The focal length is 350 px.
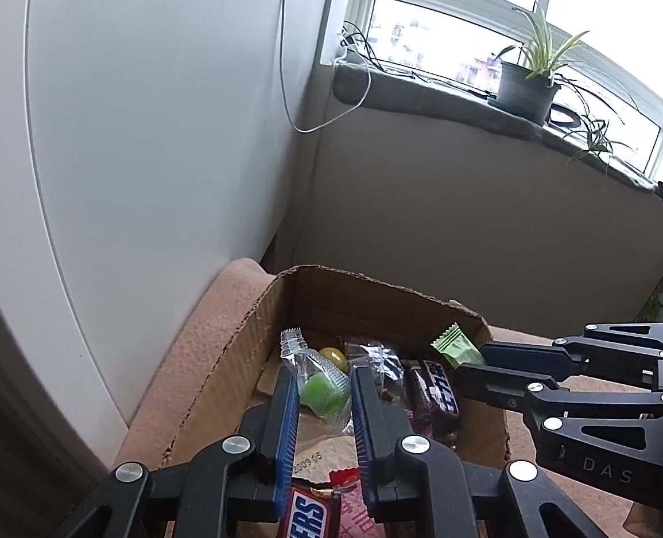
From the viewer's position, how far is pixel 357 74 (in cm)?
59.8

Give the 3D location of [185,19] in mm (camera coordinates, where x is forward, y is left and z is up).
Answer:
(162, 87, 153)

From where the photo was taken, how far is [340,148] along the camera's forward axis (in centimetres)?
68.8

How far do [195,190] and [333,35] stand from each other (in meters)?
0.620

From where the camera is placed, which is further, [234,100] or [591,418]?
[234,100]

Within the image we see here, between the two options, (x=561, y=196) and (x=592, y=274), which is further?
(x=592, y=274)

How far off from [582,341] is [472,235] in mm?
635

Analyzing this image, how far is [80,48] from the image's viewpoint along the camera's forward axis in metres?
0.094

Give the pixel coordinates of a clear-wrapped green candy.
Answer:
(323, 393)

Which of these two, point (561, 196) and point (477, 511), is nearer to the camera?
point (477, 511)

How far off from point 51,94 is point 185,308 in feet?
0.755

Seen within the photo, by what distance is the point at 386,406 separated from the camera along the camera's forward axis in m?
0.097

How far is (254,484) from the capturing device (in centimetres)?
6.8

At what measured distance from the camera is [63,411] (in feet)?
0.396

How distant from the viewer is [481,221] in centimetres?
72.6

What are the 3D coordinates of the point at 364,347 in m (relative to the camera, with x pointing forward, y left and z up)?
(0.254, -0.024, -0.057)

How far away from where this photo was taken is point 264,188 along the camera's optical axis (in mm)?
499

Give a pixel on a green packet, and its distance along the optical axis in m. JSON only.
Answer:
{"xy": [455, 343], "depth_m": 0.177}

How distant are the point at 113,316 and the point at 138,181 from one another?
80mm
